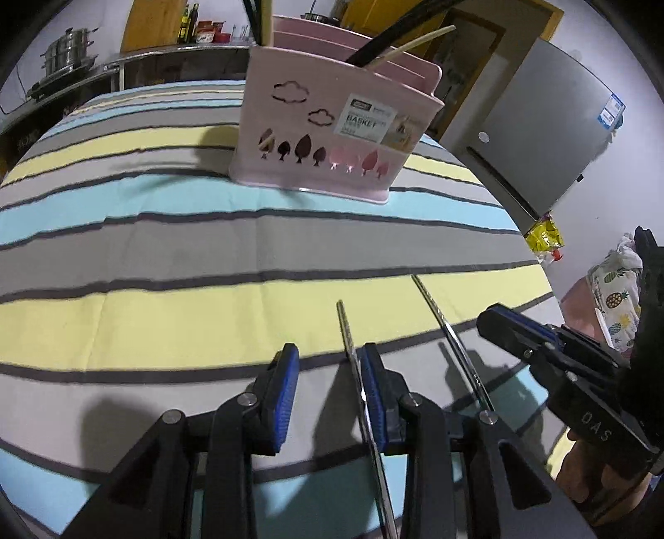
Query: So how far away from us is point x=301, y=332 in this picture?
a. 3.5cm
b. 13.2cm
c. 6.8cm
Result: b
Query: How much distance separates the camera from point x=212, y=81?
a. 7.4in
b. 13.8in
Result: b
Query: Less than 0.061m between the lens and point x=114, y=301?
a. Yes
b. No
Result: b
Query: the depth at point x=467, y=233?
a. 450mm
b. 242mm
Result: b
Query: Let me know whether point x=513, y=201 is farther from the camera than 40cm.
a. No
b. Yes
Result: b
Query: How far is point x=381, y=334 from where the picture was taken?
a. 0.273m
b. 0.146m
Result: b
